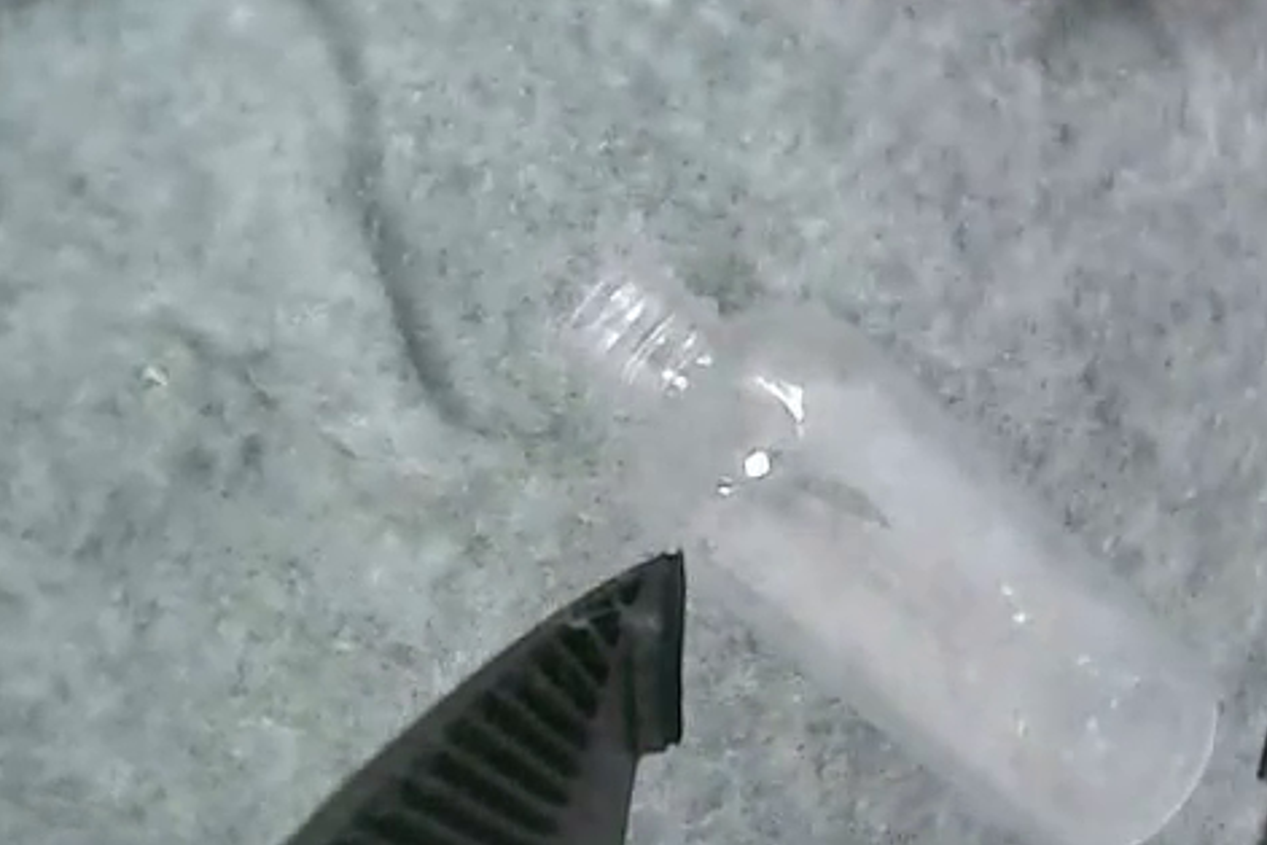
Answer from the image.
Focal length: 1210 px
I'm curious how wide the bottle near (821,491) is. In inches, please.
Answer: Approx. 1.9 inches
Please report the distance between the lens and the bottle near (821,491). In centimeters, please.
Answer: Approx. 20.0 centimeters
